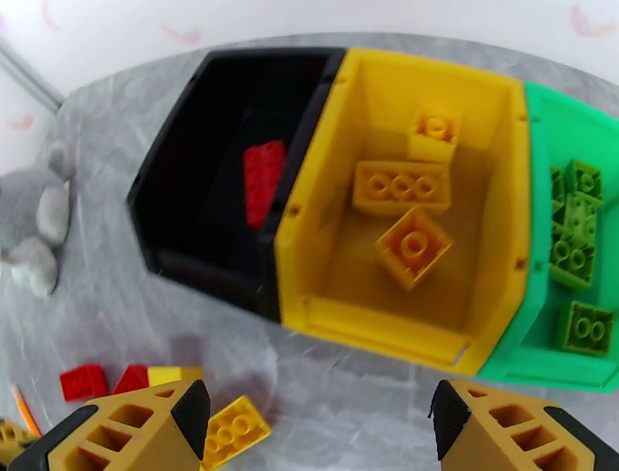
- Range to the spot at pixel <164, 39> in centimetres?
- Roughly 34.1 cm from the viewpoint.
- So which is further, the spot at pixel <99, 416> or the spot at pixel <324, 104>?
- The spot at pixel <324, 104>, by depth.
- I'd like to know the distance between the spot at pixel <99, 416> and the spot at pixel <164, 39>. Report lengths in centimetres.
- Close to 45.0 cm.
- Length of the straight line joining the spot at pixel <333, 147> and the spot at pixel <223, 448> in centimetres?
- It comes to 21.1 cm.
